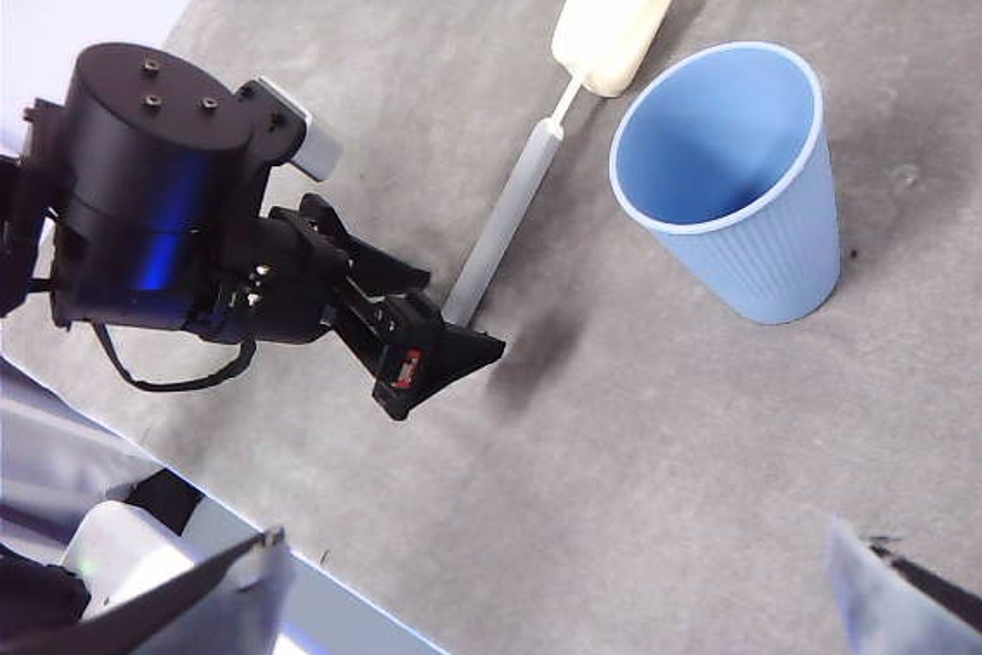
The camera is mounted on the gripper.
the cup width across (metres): 0.080
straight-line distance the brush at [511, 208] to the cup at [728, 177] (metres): 0.153
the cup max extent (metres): 0.113
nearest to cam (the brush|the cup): cup
